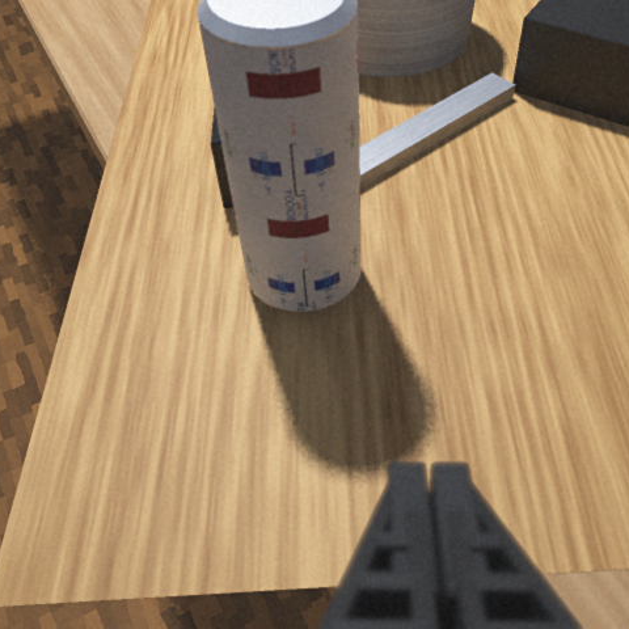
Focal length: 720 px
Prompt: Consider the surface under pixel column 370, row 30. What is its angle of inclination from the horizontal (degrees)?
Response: 88

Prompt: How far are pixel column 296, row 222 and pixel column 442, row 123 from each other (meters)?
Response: 0.16

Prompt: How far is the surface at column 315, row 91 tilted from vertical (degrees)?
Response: 0

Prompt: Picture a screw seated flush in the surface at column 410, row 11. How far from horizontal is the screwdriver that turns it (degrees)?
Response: 1

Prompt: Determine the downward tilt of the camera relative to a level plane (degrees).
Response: 49

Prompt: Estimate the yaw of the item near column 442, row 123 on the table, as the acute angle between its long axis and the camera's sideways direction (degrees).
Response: 40

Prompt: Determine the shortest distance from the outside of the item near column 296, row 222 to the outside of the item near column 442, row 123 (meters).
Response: 0.03

